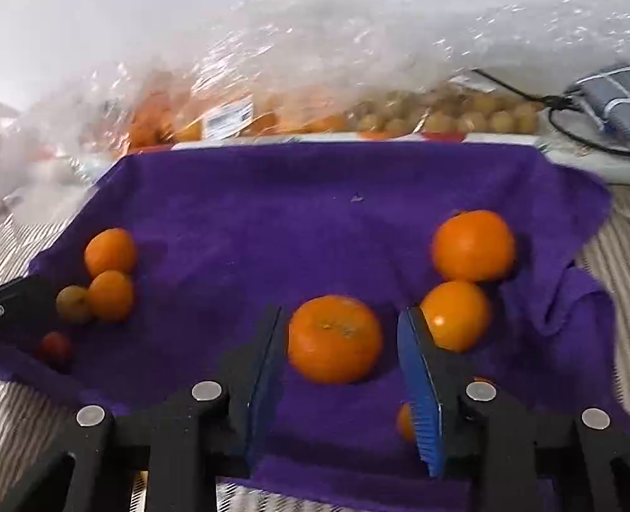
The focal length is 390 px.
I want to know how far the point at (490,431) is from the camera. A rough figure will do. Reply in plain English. The depth is 0.07 meters.
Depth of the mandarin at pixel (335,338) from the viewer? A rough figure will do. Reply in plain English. Close to 0.16 meters.
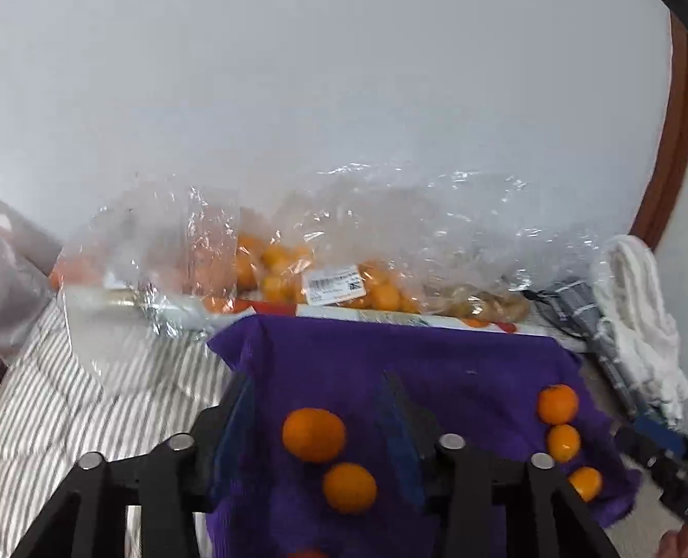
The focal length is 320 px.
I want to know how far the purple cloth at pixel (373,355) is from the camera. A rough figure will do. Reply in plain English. The depth is 0.26 meters.
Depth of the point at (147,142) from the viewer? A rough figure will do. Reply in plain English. Close to 0.29 meters.
